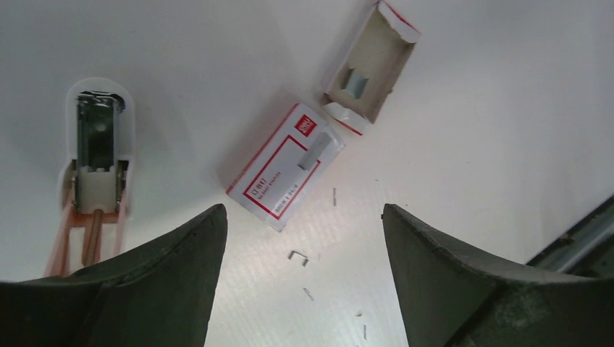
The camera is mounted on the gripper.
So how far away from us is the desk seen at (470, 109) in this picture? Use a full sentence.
The distance from the camera to the desk seen at (470, 109) is 255mm.

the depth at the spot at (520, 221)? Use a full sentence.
The camera's distance to the spot at (520, 221) comes out to 308mm.

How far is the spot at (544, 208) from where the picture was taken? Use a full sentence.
From the lens, the spot at (544, 208) is about 323mm away.

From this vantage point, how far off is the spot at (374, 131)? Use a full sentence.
From where the picture was taken, the spot at (374, 131) is about 219mm away.

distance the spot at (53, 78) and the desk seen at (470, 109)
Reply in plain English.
Straight-line distance, the spot at (53, 78) to the desk seen at (470, 109): 275mm.

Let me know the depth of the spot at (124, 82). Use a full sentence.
The spot at (124, 82) appears at a camera distance of 153mm.

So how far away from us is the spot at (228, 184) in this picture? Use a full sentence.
From the lens, the spot at (228, 184) is about 181mm away.

